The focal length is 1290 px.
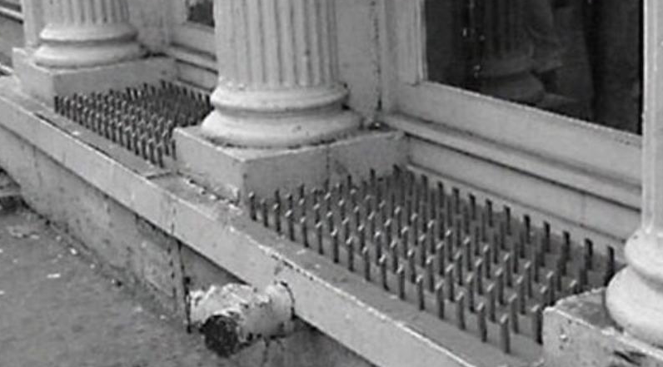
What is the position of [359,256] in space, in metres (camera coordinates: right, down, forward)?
(0.09, 0.25, 4.31)

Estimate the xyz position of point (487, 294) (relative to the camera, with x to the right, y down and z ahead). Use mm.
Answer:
(467, 332, 3855)

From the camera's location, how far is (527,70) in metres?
4.89

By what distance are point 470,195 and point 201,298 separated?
1.09m

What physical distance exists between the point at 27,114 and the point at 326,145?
7.54 feet

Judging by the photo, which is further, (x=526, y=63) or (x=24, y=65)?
(x=24, y=65)

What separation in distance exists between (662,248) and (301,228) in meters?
1.76

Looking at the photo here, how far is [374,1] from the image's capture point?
204 inches

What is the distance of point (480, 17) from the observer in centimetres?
510

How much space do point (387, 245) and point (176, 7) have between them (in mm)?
3130

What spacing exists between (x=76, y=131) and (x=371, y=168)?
1.78 metres

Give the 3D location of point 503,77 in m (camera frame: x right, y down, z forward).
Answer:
(0.66, -0.41, 4.97)

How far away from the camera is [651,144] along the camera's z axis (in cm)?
308

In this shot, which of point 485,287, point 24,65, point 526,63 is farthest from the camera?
point 24,65

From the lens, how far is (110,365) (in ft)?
16.8

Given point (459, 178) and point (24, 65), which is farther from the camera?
point (24, 65)

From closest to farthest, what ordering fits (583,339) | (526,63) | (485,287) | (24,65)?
(583,339) → (485,287) → (526,63) → (24,65)

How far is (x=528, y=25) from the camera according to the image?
4.88 m

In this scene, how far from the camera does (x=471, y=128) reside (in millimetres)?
5002

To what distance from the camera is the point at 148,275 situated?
575 cm

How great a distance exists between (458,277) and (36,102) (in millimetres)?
3584

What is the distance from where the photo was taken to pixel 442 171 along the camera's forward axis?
511 cm

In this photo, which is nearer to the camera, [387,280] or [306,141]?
[387,280]
